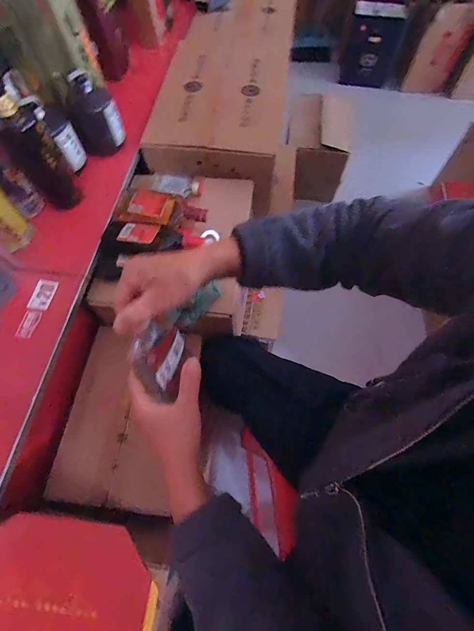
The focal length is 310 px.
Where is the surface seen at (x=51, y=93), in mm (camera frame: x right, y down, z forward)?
(-424, -510, 711)

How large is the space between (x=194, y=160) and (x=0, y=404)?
680mm

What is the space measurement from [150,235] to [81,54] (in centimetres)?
41.8

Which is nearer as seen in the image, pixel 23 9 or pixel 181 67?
pixel 23 9

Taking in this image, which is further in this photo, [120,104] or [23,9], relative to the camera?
[120,104]

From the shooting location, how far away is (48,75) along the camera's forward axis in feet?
2.251

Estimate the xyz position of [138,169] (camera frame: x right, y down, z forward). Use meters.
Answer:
(-0.243, -0.359, 0.762)

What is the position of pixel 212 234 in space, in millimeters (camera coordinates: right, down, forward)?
(-54, -177, 673)

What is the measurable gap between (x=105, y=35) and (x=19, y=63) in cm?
24.0

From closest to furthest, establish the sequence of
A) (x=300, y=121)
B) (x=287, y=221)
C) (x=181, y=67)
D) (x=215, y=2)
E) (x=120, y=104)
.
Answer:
(x=287, y=221), (x=181, y=67), (x=120, y=104), (x=215, y=2), (x=300, y=121)

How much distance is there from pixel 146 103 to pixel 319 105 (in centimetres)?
76.3

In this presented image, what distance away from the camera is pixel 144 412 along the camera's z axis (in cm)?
32.6

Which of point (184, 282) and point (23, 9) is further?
point (23, 9)

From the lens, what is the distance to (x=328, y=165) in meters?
1.382

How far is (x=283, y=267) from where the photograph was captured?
1.163 feet

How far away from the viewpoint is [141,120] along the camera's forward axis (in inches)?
35.57

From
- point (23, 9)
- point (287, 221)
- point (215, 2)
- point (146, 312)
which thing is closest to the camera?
point (146, 312)

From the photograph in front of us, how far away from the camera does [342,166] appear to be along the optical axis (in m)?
1.378

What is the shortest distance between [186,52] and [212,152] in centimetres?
31.1

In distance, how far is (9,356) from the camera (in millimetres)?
630

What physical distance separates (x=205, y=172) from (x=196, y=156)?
0.157ft

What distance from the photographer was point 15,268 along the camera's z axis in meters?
0.606

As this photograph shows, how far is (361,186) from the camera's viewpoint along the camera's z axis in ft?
4.924
